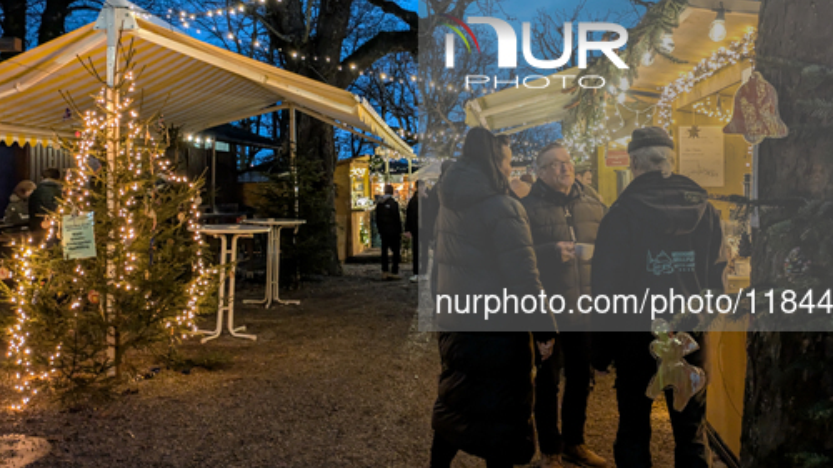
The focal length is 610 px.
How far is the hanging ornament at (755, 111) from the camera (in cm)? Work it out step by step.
Endpoints: (755, 70), (755, 144)
Real span ≈ 20.9 cm
Span in the image = 144 - 70 = 74 px
Depth = focal length × real span / span in the image = 610 × 20.9 / 74 = 172.3 cm
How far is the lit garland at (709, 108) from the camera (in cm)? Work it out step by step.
Endpoints: (691, 108), (732, 108)
Real span ≈ 29.2 cm
Span in the image = 732 - 691 = 41 px
Depth = focal length × real span / span in the image = 610 × 29.2 / 41 = 434.4 cm
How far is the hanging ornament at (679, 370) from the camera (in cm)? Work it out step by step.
Endpoints: (682, 332), (675, 410)
Real span ≈ 31.6 cm
Span in the image = √((682 - 675)² + (410 - 332)²) = 78 px
Depth = focal length × real span / span in the image = 610 × 31.6 / 78 = 247.1 cm
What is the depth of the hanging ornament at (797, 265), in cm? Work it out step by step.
Endpoints: (797, 246), (797, 278)
Real span ≈ 8.4 cm
Span in the image = 278 - 246 = 32 px
Depth = focal length × real span / span in the image = 610 × 8.4 / 32 = 160.1 cm
